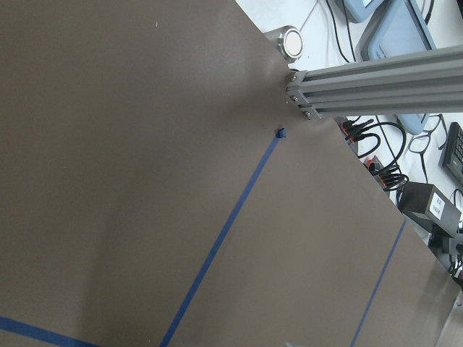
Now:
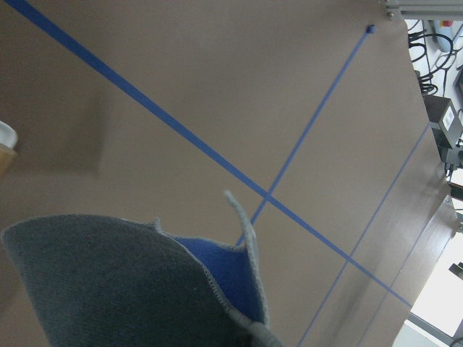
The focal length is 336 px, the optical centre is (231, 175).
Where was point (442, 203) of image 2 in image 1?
[453, 307]
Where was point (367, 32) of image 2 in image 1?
[277, 137]
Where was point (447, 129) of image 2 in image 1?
[439, 217]
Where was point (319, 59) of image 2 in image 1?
[208, 178]
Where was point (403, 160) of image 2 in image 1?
[378, 269]
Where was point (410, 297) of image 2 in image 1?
out of view
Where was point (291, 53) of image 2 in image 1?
[158, 179]
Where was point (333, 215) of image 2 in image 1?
out of view
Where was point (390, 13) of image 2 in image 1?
[305, 112]
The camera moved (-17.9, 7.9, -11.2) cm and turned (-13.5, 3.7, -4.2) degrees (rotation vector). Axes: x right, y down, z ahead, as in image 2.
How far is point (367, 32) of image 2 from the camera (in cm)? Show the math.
Match in image 1: (277, 137)
Lens distortion: small
Corrected for the turn = (277, 137) rotated by (13.5, -3.7, 4.2) degrees = (263, 57)
Parallax in x = 263 - 367 = -104 px
Pixels from centre = 263 - 231 = 32 px
Depth = (focal length * move right - pixels from centre * move ahead) / parallax = (336 * (-17.9) - 32 * (-11.2)) / (-104) = (-6014.4 - (-358.4)) / (-104) = -5656 / (-104) = 54.4 cm
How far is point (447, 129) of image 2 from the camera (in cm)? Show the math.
Match in image 1: (439, 217)
Lens distortion: small
Corrected for the turn = (439, 217) rotated by (13.5, -3.7, 4.2) degrees = (408, 151)
Parallax in x = 408 - 447 = -39 px
Pixels from centre = 408 - 231 = 177 px
Depth = (focal length * move right - pixels from centre * move ahead) / parallax = (336 * (-17.9) - 177 * (-11.2)) / (-39) = (-6014.4 - (-1982.4)) / (-39) = -4032 / (-39) = 103.4 cm
